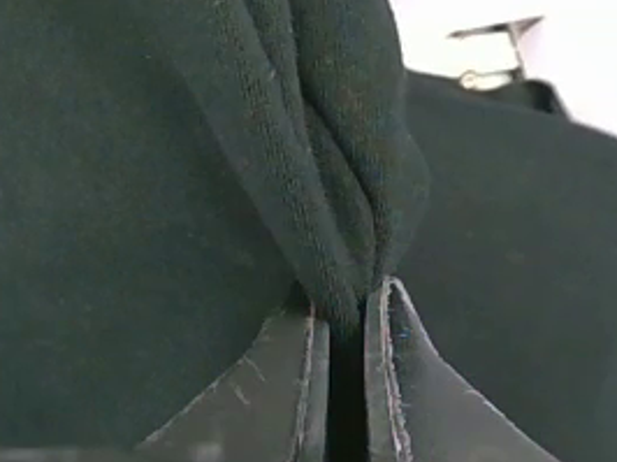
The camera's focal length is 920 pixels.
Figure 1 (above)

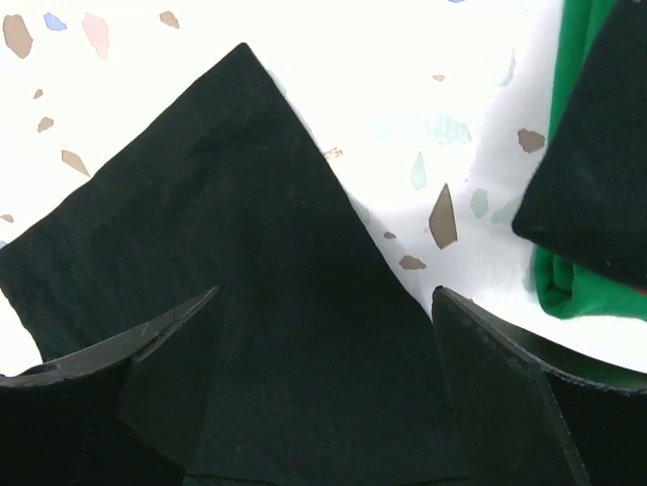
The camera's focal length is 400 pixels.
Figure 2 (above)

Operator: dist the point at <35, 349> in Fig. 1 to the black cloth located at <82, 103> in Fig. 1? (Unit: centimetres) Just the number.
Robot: 5.0
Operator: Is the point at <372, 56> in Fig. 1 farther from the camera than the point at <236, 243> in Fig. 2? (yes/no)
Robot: no
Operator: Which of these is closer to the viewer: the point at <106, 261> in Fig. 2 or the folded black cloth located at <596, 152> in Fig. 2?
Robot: folded black cloth located at <596, 152> in Fig. 2
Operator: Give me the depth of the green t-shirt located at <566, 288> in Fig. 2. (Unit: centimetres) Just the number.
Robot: 15.2
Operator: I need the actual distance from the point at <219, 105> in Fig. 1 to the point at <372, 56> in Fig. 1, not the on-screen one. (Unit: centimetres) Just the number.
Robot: 2.3
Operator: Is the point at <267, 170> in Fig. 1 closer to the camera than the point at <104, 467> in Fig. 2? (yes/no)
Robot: no
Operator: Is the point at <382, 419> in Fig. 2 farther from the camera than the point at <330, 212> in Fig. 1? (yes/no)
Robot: yes
